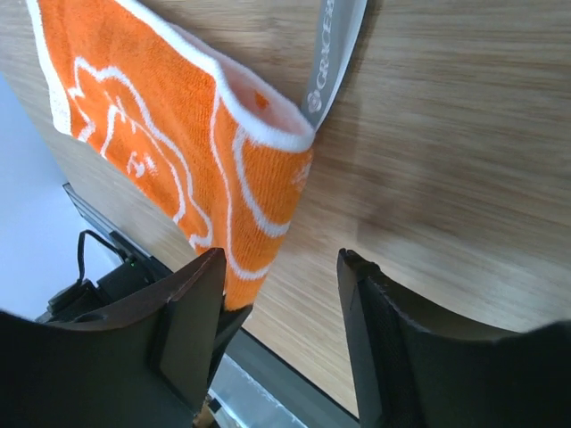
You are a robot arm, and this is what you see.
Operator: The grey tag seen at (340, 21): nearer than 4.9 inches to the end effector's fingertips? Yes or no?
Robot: yes
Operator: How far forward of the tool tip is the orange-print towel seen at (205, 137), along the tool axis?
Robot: around 0.050 metres
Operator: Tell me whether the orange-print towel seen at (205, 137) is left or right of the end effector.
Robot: left
